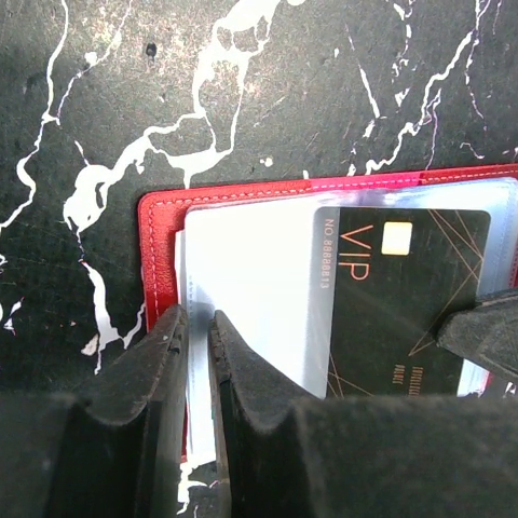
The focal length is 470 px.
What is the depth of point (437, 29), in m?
0.15
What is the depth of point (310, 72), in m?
0.14
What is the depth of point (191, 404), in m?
0.17
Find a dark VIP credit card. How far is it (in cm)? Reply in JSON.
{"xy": [397, 256], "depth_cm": 15.5}
